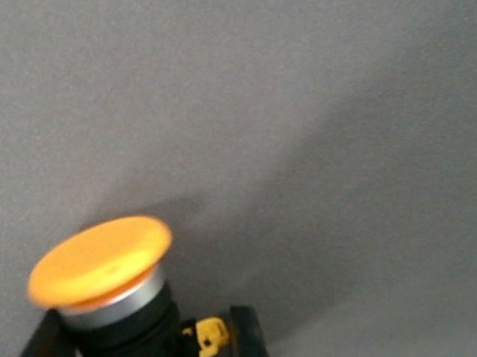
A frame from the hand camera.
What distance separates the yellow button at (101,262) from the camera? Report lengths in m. About 0.133 m from the camera.
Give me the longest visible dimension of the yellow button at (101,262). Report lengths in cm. around 4.1 cm
